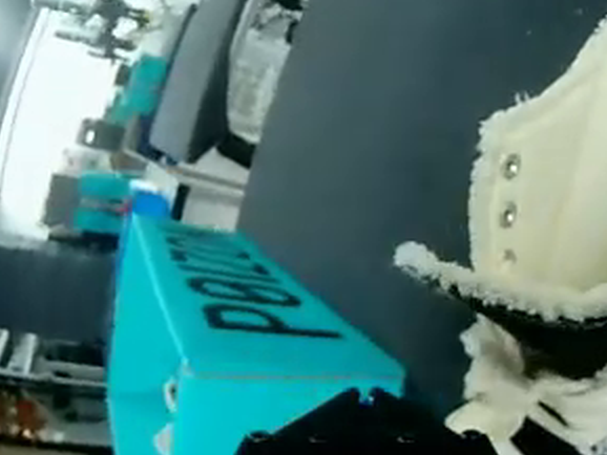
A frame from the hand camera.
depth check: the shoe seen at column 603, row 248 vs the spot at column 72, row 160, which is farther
spot at column 72, row 160
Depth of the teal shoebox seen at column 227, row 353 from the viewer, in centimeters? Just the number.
24.7
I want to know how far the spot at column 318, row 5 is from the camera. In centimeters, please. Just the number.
58.6
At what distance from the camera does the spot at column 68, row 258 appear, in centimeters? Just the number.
148.9
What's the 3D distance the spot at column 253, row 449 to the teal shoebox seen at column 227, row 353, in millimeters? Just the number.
167
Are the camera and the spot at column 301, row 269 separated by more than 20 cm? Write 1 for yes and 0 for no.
1
